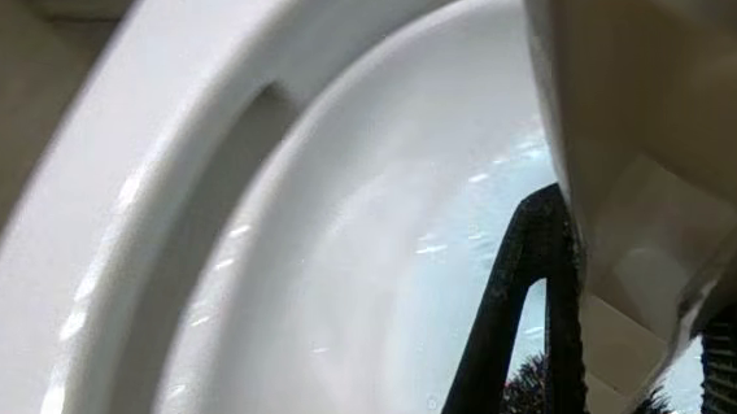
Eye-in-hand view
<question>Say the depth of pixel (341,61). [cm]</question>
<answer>Approximately 37.9cm</answer>
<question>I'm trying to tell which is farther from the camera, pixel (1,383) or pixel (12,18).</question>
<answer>Pixel (12,18)</answer>
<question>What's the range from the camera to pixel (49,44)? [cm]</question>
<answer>Approximately 75.7cm</answer>
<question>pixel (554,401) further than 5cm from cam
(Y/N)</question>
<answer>Y</answer>
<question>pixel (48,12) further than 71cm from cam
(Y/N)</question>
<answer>N</answer>
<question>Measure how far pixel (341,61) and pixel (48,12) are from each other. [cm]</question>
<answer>Approximately 24.0cm</answer>
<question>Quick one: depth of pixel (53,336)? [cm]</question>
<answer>Approximately 31.6cm</answer>
